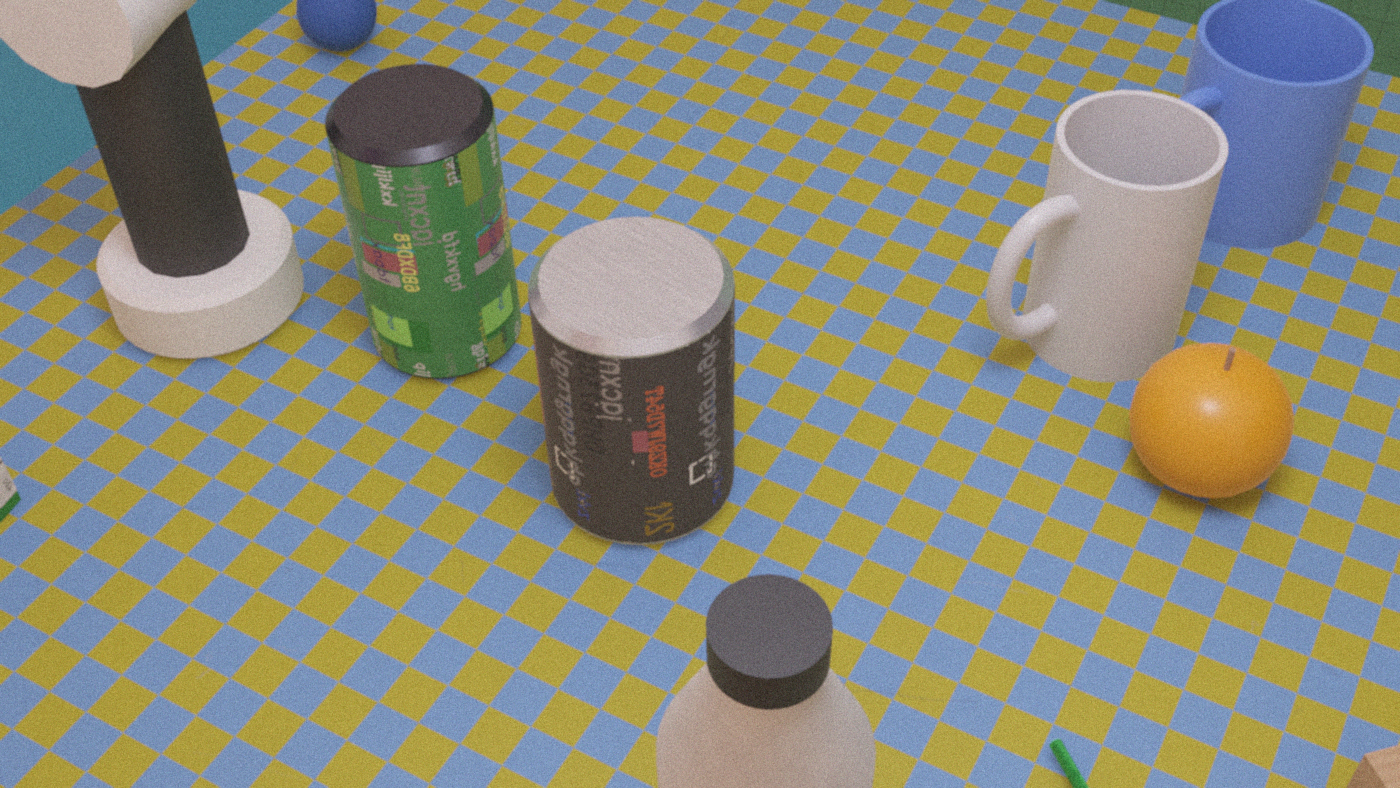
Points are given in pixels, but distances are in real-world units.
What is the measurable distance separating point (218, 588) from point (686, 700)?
27.3 cm

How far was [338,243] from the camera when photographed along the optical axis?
74.0 centimetres

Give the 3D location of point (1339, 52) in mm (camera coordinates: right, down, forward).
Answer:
(292, -156, 709)

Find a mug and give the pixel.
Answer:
(1112, 235)

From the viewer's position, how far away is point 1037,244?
65.8 cm

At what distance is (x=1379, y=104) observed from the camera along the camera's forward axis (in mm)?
807

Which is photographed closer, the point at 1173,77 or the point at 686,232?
the point at 686,232

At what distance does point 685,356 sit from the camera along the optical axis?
1.766 ft

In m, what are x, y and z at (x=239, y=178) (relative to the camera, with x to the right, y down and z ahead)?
(-0.230, -0.108, 0.776)

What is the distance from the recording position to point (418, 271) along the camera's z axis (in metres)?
0.62

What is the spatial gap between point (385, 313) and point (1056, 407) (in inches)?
11.22

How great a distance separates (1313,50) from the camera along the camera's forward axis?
722 mm

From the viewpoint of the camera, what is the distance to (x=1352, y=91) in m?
0.68

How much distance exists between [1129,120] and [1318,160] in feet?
0.36

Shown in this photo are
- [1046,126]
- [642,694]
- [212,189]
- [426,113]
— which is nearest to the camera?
[642,694]

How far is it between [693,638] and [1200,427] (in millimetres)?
206

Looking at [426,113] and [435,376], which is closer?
[426,113]

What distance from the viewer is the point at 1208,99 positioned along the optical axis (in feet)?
2.23
